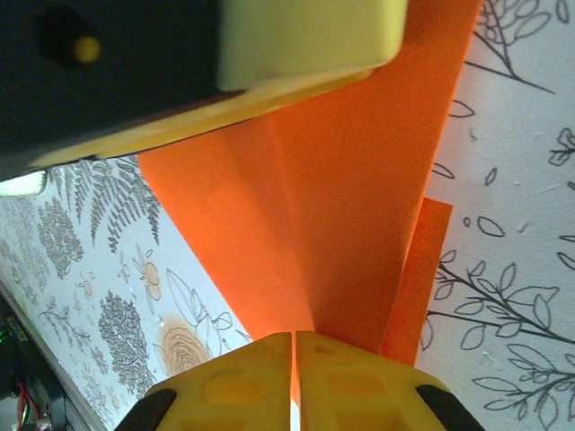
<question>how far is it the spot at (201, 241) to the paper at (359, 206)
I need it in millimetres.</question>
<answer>62 mm.</answer>
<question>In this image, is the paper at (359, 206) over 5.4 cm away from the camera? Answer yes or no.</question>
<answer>Yes.</answer>
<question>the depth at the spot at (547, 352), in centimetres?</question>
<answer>6 cm.</answer>
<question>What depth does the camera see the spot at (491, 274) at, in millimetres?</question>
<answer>68 mm.</answer>
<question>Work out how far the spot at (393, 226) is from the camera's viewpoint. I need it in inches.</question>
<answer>3 in.</answer>
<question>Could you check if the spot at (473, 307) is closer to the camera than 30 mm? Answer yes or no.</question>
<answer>No.</answer>
